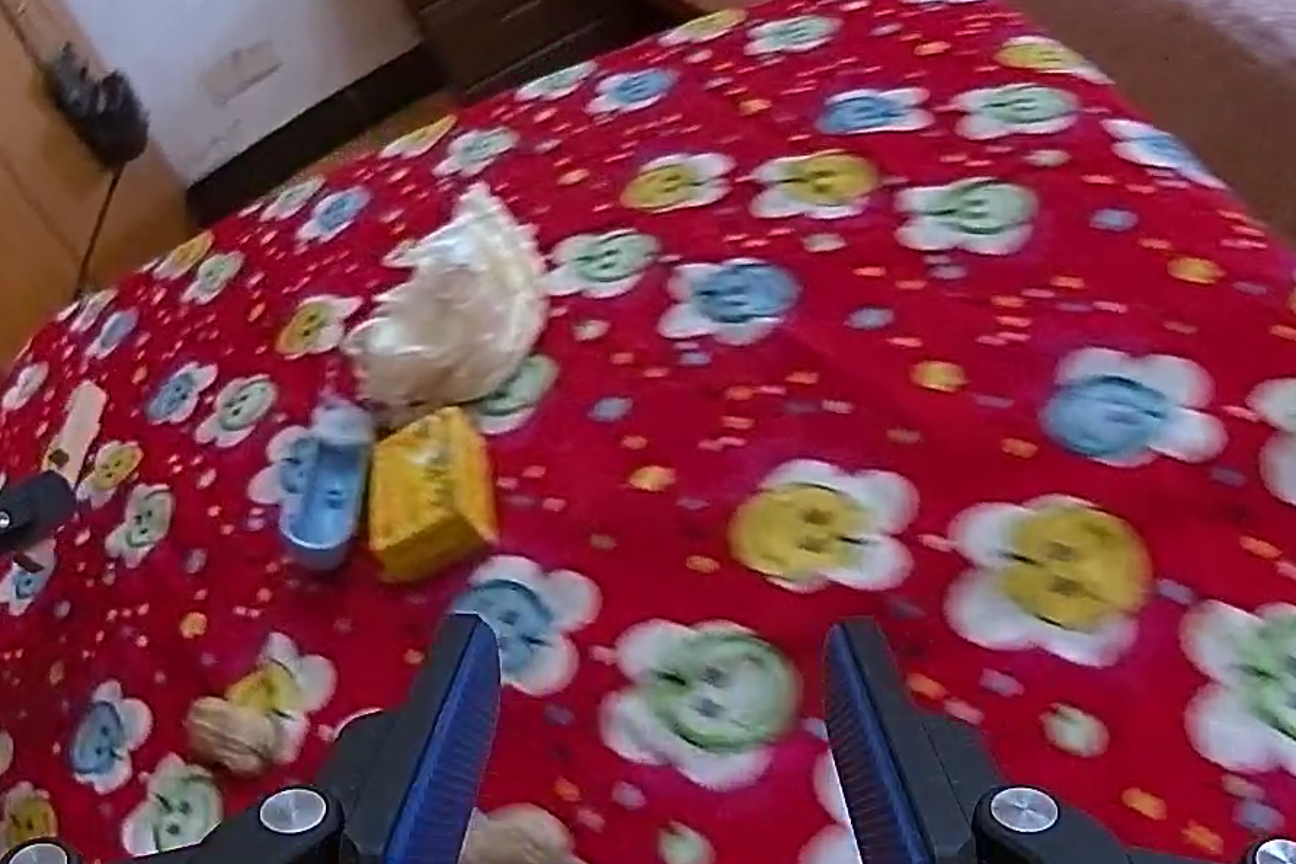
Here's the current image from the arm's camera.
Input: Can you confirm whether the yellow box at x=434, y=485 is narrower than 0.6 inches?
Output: no
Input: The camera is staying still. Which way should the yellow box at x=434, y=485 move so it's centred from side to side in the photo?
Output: right
